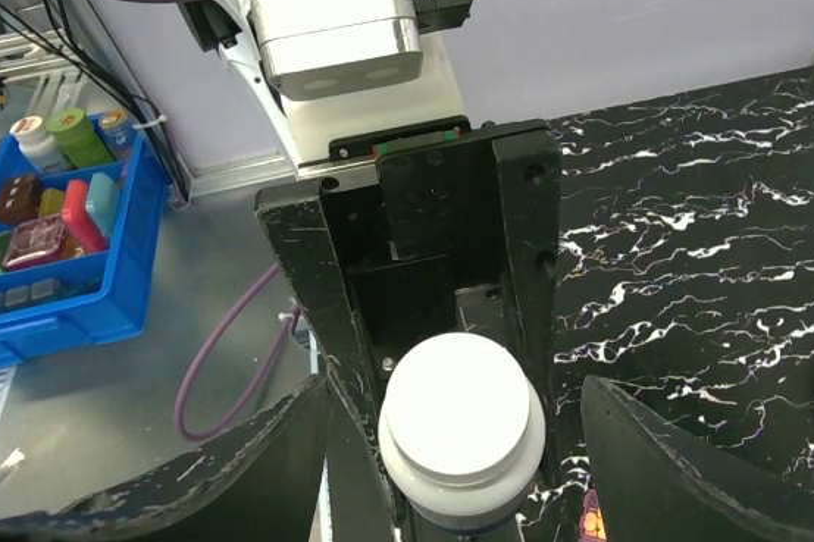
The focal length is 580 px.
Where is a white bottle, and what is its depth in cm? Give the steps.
Pixel: (40, 149)
Edge pixels: (20, 119), (55, 172)
Size in the image = sqrt((55 - 20)^2 + (172 - 119)^2) = 64 px
True size ≈ 6.9 cm
Distance = focal length * true size / size in the image = 580 * 6.9 / 64 = 62.5 cm
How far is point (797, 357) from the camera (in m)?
0.556
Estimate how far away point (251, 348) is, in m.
0.601
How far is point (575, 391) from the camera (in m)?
0.554
